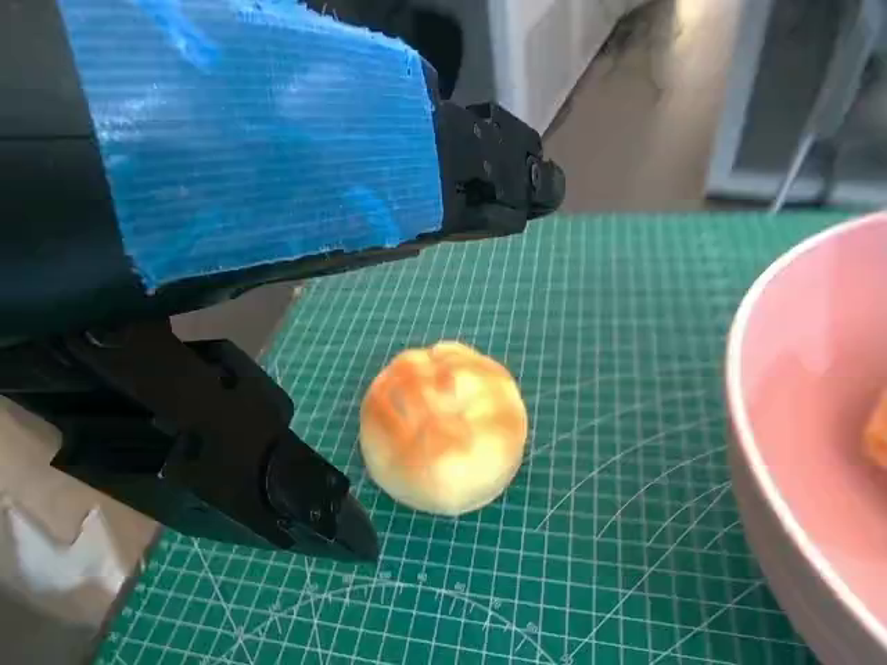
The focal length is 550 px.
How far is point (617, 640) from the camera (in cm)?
19.7
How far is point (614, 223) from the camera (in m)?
0.37
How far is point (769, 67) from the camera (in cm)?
116.9
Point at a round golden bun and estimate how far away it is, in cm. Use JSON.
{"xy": [444, 426], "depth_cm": 21.7}
